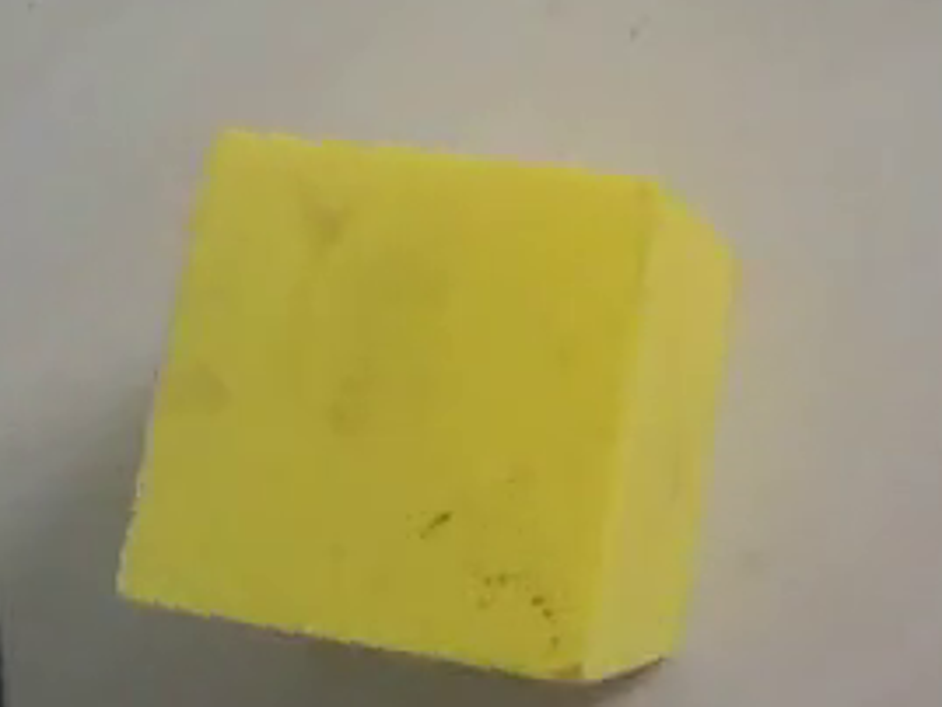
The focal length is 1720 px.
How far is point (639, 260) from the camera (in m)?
0.202
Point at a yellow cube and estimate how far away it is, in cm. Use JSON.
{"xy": [435, 411], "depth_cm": 20.4}
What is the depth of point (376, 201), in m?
0.211
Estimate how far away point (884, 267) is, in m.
0.256
